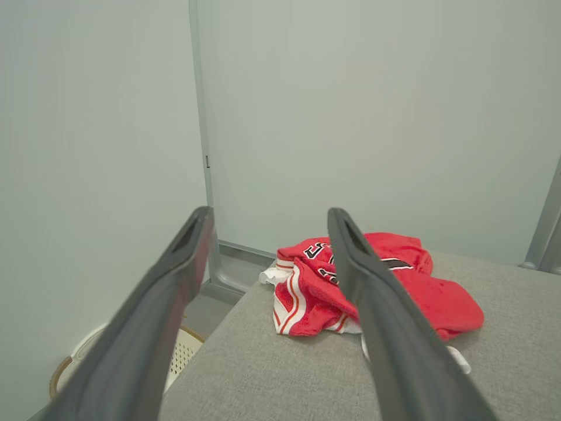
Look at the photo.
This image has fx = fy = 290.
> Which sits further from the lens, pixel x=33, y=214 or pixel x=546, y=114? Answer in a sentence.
It would be pixel x=546, y=114.
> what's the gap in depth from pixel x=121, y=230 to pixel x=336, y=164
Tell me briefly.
Close to 25.0 cm.
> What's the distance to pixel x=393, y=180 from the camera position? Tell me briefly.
77.5 cm.
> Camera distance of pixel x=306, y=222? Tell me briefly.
Roughly 92.7 cm from the viewpoint.
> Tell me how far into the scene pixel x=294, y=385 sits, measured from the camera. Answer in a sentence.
I'd estimate 28.3 cm.
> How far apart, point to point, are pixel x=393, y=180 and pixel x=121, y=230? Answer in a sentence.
It comes to 67.3 cm.
